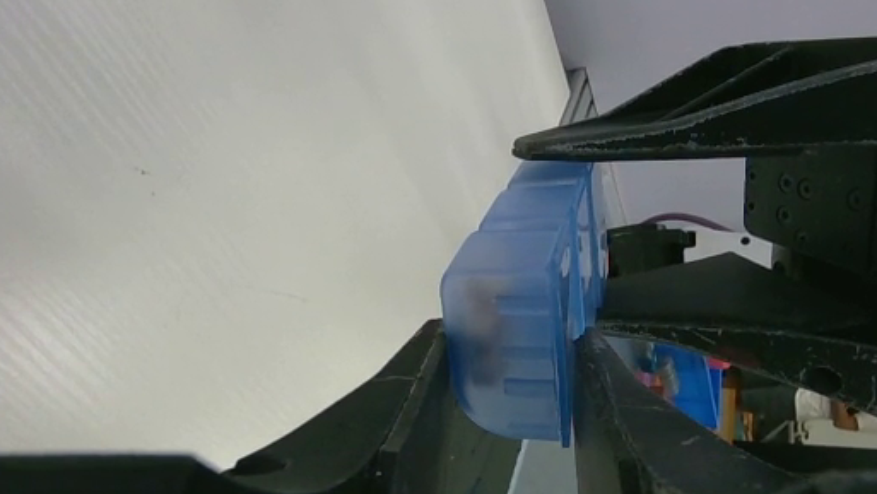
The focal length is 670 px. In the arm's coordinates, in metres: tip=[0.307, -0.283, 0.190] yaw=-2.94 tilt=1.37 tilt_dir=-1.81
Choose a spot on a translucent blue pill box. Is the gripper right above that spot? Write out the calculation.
Translucent blue pill box: at (522, 286)
Where the gripper would land: (46, 362)
Error right in the image ≈ -0.026 m (measured in the arm's xy plane; from this camera angle, the point appears right of the landing spot)
Error up in the image ≈ 0.008 m
Image right, in the arm's axes = (cos(yaw), sin(yaw)) = (cos(-2.94), sin(-2.94)) = (-0.980, -0.200)
Image up, in the arm's axes = (-sin(yaw), cos(yaw)) = (0.200, -0.980)
Move = error right × image right + error up × image up = -0.026 × (-0.980, -0.200) + 0.008 × (0.200, -0.980) = (0.027, -0.003) m
Goal = tip + move = (0.307, -0.283) + (0.027, -0.003) = (0.334, -0.286) m
Length of the move = √(0.027² + (-0.003)²) = 0.027 m
Lined up (within 0.02 m)? 0.027 ≥ 0.02, so no
